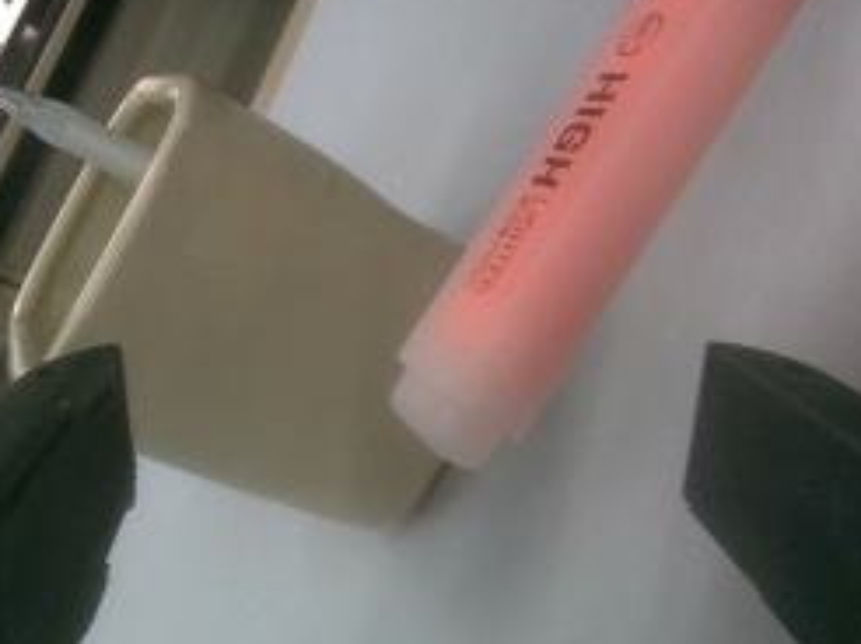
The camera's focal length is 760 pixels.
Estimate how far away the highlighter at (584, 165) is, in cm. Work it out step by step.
True size ≈ 2.0 cm
Opposite edges: (544, 139), (661, 215)
Size in the image = √((661 - 544)² + (215 - 139)²) = 140 px
Depth = focal length · true size / size in the image = 760 · 2.0 / 140 = 10.9 cm
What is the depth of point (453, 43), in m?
0.307
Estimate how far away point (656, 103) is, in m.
0.101
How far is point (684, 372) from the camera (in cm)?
16.5
